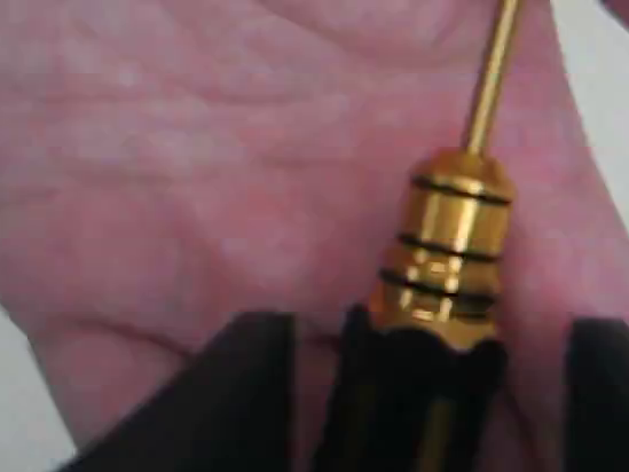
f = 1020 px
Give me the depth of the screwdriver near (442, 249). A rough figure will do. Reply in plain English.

In camera coordinates, the screwdriver near (442, 249) has a depth of 0.11 m.

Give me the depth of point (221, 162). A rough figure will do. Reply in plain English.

In camera coordinates, point (221, 162) has a depth of 0.13 m.

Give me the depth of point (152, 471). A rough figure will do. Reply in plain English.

In camera coordinates, point (152, 471) has a depth of 0.08 m.

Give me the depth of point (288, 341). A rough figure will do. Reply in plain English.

In camera coordinates, point (288, 341) has a depth of 0.11 m.

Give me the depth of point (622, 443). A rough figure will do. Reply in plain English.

In camera coordinates, point (622, 443) has a depth of 0.10 m.

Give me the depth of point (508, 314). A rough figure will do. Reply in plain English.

In camera coordinates, point (508, 314) has a depth of 0.12 m.

